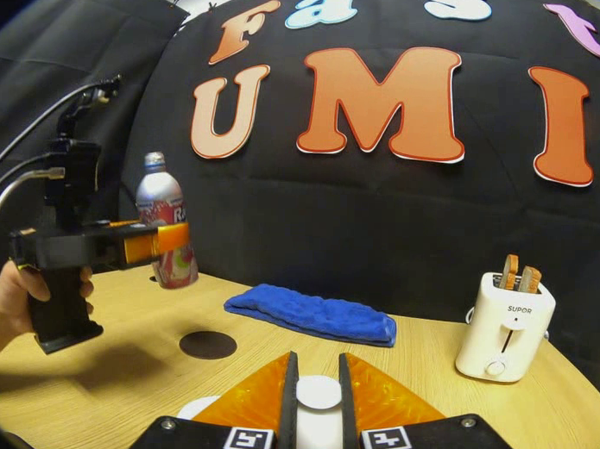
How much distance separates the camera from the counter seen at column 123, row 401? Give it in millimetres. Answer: About 210mm from the camera.
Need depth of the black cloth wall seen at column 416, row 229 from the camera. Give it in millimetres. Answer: About 509mm from the camera.
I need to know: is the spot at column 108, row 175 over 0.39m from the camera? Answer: Yes
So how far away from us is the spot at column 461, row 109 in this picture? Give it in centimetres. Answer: 42.0cm, roughly.
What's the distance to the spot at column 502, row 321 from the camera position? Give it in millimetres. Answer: It's 268mm away.
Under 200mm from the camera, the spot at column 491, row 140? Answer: No
